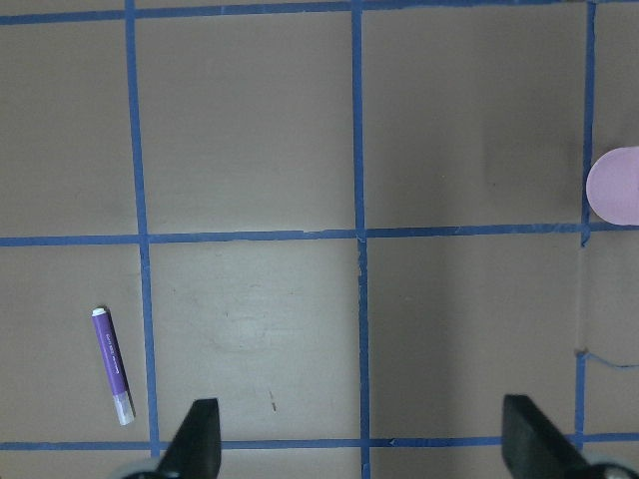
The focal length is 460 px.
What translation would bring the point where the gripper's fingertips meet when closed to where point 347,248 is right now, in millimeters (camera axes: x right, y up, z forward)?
(16, 49, 349)

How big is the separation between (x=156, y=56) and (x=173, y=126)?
2.97 inches

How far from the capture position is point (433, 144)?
496mm

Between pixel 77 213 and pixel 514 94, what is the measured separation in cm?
49.1

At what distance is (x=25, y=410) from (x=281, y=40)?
1.673 ft

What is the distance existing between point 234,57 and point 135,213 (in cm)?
20.0

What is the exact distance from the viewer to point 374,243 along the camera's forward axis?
0.508 meters

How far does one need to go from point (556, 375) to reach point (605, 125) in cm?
27.7

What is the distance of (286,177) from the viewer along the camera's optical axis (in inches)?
19.83

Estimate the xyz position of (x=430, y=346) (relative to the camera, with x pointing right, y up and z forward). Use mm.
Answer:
(121, -118, 516)

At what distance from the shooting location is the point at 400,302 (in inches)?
20.20

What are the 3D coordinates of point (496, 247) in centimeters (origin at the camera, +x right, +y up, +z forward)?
(19.0, -0.7, 50.5)

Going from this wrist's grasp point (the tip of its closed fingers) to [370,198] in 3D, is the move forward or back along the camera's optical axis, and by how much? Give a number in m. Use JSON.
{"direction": "forward", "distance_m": 0.343}

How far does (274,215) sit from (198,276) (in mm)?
110

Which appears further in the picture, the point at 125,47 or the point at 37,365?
the point at 37,365

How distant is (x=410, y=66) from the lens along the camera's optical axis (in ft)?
1.606

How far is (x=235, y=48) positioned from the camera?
0.492 metres

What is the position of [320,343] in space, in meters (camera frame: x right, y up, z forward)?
(-0.001, -0.115, 0.519)

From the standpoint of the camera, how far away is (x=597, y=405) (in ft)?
1.699

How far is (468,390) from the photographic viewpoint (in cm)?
52.0

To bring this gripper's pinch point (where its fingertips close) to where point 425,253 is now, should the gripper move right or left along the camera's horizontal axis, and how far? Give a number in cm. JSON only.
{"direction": "right", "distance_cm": 10.1}

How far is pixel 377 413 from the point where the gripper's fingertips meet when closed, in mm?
393

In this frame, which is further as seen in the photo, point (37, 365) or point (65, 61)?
point (37, 365)

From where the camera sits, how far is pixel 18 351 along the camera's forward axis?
52.9 cm
